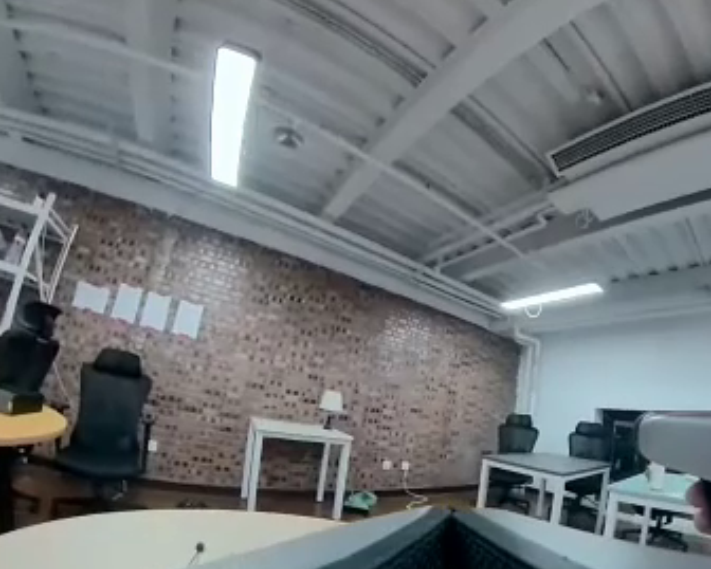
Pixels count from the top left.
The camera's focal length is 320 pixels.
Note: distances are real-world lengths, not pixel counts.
distance from the point at (547, 339) to the point at (595, 369) is roughly 0.93m
When the point at (420, 284) and the point at (197, 191) are compared by camera distance, the farther is the point at (420, 284).
The distance from the camera to the point at (286, 377) is 3.05m.
How much farther the point at (547, 339) is than the point at (614, 252) from the camera: 1.41m.
A string stretched from the point at (697, 364) to the point at (614, 252) would measure 1.64m.
The camera is separated from the point at (697, 364) by 2.10m.
